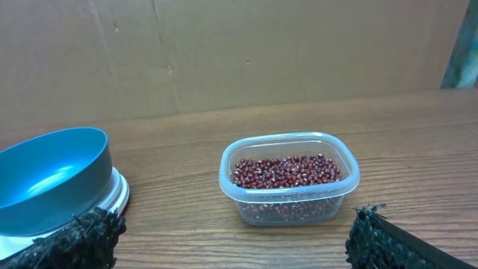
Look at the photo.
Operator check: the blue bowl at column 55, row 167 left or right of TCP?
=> left
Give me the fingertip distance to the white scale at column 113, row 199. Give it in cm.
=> about 29.5 centimetres
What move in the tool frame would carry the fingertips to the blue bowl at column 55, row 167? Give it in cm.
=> 28.1 centimetres left, 13.0 centimetres down, 24.0 centimetres forward
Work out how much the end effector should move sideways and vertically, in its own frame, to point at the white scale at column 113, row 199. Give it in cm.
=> 17.0 centimetres left, 14.8 centimetres down
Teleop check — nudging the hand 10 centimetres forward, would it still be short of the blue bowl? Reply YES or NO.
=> YES
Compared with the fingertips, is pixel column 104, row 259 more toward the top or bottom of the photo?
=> bottom
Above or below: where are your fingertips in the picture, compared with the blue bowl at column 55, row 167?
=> below
